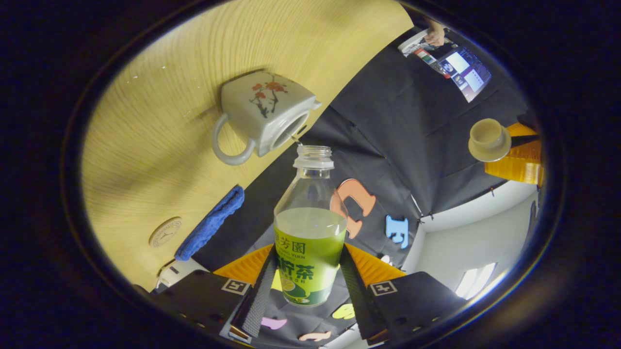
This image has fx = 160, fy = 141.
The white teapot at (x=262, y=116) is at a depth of 0.119 m.
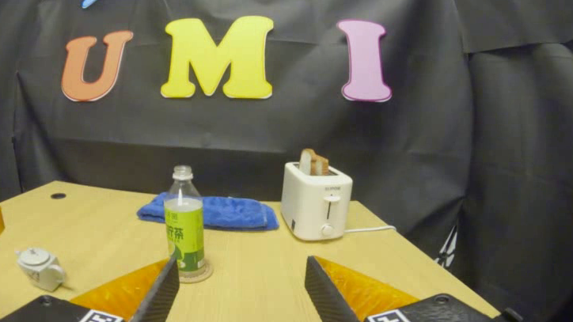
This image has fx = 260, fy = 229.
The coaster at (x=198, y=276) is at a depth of 0.368 m.
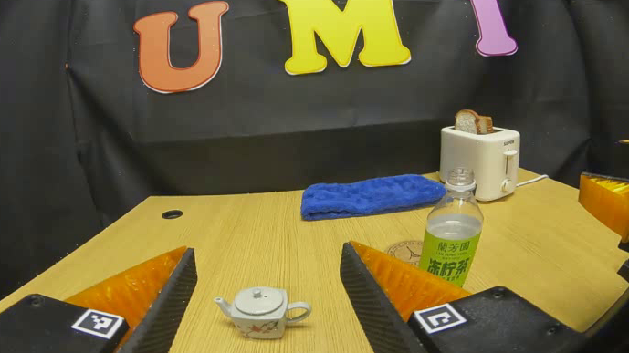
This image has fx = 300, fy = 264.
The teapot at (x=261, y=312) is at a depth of 0.257 m.
